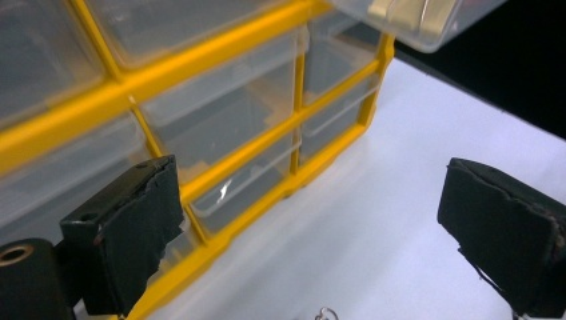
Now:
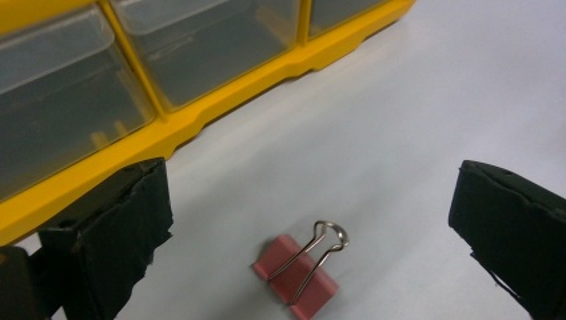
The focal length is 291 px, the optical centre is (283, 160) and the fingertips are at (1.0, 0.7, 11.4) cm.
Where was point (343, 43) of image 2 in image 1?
[323, 165]
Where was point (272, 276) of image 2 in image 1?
out of view
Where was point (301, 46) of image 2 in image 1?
[293, 174]
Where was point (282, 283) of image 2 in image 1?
out of view
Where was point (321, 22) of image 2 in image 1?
[306, 153]
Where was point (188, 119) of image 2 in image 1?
[223, 242]
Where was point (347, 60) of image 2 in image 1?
[326, 174]
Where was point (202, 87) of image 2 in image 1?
[230, 218]
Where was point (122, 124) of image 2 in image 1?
[178, 252]
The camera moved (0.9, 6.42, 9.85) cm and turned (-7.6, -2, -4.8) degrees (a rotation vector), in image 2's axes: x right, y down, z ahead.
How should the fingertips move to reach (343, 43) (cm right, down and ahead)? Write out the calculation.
In image 1: (323, 165)
Lens distortion: small
Without the rotation = (323, 165) rotated by (7.6, 2, 4.8) degrees = (335, 130)
Parallax in y = 130 - 43 = 87 px
Pixels from centre = 130 - 160 = -30 px
Depth = (focal length * move down - pixels from centre * move ahead) / parallax = (291 * 6.42 - (-30) * 9.85) / 87 = (1868.22 - (-295.5)) / 87 = 2163.72 / 87 = 24.9 cm
Right of the camera = (x - centre x) * depth / focal length = (343 - 283) * 24.9 / 291 = 5.1 cm
Down from the camera = (y - centre y) * depth / focal length = (43 - 160) * 24.9 / 291 = -10.0 cm
Offset = (right, down, depth) - fingertips = (5.1, -10.0, 24.9) - (1.0, 0.7, 11.4) = (4.1, -10.7, 13.5) cm
Between the fingers? no
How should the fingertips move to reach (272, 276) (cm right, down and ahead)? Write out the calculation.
In image 1: out of view, so can't triangulate
Estimated depth ≈ 15.8 cm
Right of the camera = (x - centre x) * depth / focal length = (272 - 283) * 15.8 / 291 = -0.6 cm
Down from the camera = (y - centre y) * depth / focal length = (276 - 160) * 15.8 / 291 = 6.3 cm
Offset = (right, down, depth) - fingertips = (-0.6, 6.3, 15.8) - (1.0, 0.7, 11.4) = (-1.6, 5.6, 4.4) cm
Between the fingers? no
